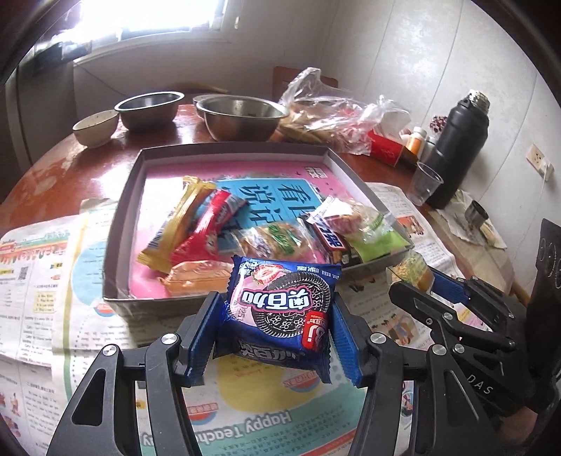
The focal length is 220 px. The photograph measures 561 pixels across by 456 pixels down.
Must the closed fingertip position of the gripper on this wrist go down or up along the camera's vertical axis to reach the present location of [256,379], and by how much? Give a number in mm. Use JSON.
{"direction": "down", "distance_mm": 68}

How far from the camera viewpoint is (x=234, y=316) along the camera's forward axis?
0.102 metres

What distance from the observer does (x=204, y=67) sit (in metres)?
0.882

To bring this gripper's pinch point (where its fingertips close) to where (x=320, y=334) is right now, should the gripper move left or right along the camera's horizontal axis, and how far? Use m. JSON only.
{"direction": "right", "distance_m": 0.022}

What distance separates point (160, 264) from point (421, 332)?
272 millimetres

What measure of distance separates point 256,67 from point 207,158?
3.800ft

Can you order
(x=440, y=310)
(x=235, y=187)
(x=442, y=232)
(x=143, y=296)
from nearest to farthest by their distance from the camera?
(x=440, y=310) < (x=143, y=296) < (x=235, y=187) < (x=442, y=232)

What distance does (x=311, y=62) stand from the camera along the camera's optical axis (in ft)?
3.494

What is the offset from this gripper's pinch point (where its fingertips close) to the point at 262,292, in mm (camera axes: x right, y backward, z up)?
(-7, 20, 8)

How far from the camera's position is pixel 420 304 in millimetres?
118

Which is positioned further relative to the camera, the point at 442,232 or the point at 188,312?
the point at 442,232

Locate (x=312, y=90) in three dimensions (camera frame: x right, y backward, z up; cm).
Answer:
(7.6, -36.8, 31.1)

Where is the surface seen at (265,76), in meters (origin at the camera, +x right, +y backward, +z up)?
(-0.064, -1.057, 1.009)

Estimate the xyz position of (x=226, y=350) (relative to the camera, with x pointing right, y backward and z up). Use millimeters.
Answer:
(-27, -103, -59)

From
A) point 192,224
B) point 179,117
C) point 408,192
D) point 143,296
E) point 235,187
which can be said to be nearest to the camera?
point 143,296

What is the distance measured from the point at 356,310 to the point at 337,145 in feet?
1.203

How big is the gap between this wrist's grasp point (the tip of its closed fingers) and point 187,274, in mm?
63

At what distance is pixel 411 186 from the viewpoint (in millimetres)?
374

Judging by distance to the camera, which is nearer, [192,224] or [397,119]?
[192,224]

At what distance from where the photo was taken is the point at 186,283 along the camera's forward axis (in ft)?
0.452

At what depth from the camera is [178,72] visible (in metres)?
0.839

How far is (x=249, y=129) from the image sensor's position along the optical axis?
1.062 ft

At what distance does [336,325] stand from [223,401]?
0.102m

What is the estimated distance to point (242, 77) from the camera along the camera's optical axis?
101.4cm

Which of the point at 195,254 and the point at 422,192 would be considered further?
the point at 422,192

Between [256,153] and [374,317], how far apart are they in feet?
0.901

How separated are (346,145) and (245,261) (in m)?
0.410
